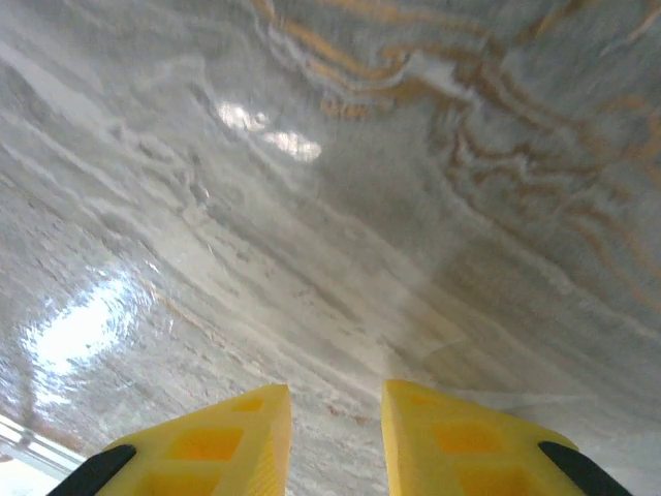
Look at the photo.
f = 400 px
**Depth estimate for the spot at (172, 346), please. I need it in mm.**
I'd estimate 120 mm.

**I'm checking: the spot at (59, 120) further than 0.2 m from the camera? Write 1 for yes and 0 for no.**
0

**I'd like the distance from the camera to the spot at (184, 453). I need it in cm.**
It's 6.8 cm away.

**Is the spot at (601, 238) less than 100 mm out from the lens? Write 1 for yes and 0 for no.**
1

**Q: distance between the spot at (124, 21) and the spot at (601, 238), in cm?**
Roughly 8.1 cm.

